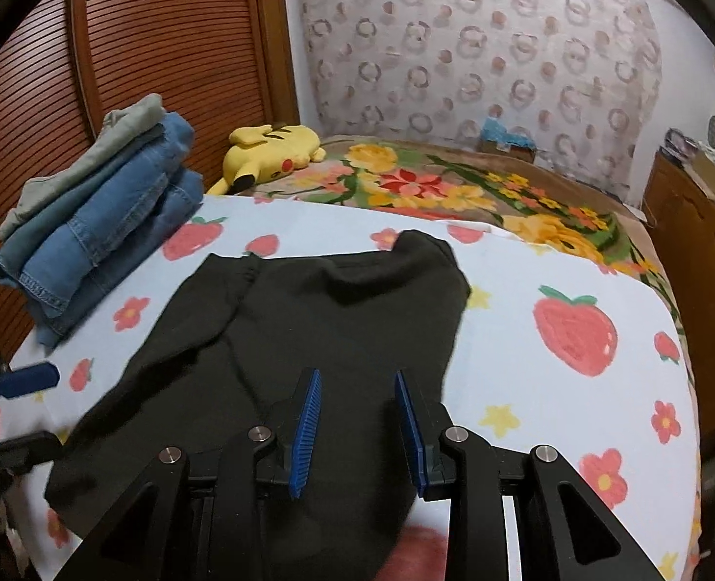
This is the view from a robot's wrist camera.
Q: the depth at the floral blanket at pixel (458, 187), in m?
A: 0.883 m
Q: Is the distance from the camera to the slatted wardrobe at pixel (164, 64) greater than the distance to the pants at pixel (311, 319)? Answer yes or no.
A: Yes
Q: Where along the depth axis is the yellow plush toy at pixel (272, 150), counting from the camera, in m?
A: 0.903 m
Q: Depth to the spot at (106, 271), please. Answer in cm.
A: 25.2 cm
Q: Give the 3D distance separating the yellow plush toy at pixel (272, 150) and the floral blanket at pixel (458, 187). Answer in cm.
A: 58.4 cm
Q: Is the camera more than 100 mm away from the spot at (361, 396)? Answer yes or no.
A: Yes
